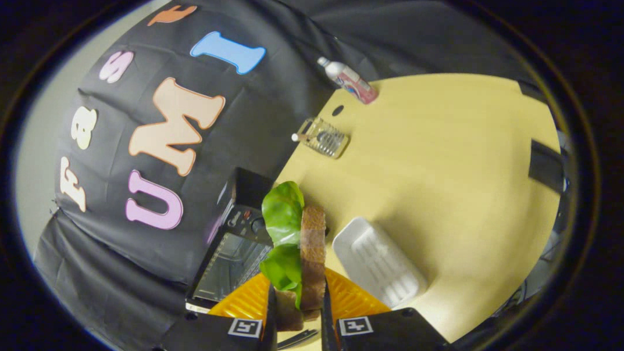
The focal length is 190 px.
what is distance between the spot at pixel (164, 209) and the yellow table @ (446, 153) About 958 mm
Out of the sandwich @ (312, 251) and the spot at pixel (213, 280), which one is the farther away? The spot at pixel (213, 280)
Depth to the yellow table @ (446, 153), please. About 242 mm
What's the distance between the pink-labelled bottle @ (350, 82) and the sandwich @ (312, 251)? About 460 mm
From this vantage point, how far off is the spot at pixel (201, 83)? About 536 mm
From the camera, how far is the spot at pixel (264, 102)? About 653 mm
